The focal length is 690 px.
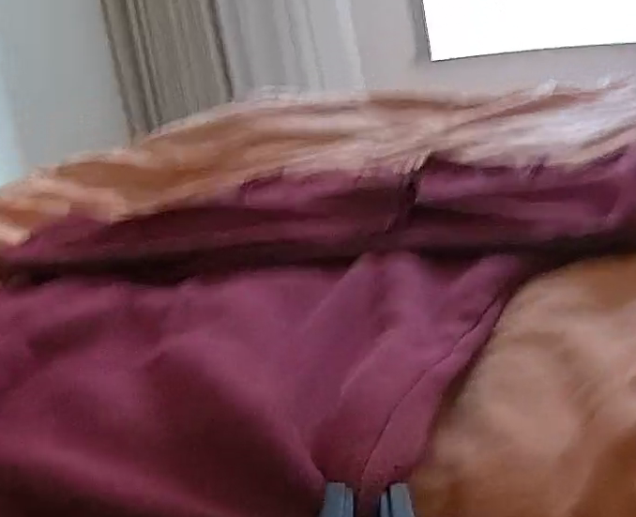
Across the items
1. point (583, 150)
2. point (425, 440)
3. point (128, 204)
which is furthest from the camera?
point (128, 204)

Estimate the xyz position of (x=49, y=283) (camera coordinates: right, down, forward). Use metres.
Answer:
(-0.206, 0.016, 0.507)

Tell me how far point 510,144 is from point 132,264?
0.39 m

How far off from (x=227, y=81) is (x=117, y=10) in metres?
0.65

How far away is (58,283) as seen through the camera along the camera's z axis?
1.643ft

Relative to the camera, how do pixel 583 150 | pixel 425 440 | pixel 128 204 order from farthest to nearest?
pixel 128 204, pixel 583 150, pixel 425 440

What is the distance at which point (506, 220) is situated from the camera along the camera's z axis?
418mm

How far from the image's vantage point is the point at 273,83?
296.4 centimetres

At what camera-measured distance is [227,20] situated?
2923 mm

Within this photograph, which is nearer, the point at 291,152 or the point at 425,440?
the point at 425,440

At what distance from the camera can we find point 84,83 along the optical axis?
2867mm

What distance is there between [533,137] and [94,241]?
43.7cm

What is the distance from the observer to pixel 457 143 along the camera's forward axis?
71.1cm

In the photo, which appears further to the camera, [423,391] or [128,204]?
[128,204]

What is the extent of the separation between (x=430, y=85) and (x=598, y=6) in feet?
2.87

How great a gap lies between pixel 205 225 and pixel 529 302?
27.5 cm

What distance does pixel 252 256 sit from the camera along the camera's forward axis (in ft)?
1.50

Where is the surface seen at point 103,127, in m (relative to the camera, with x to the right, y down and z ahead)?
(-0.960, -0.600, 2.993)

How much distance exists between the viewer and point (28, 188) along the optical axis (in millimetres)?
871

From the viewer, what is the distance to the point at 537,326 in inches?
12.39

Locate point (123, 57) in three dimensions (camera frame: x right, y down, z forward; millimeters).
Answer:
(-909, -946, 3079)

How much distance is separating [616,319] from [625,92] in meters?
0.64
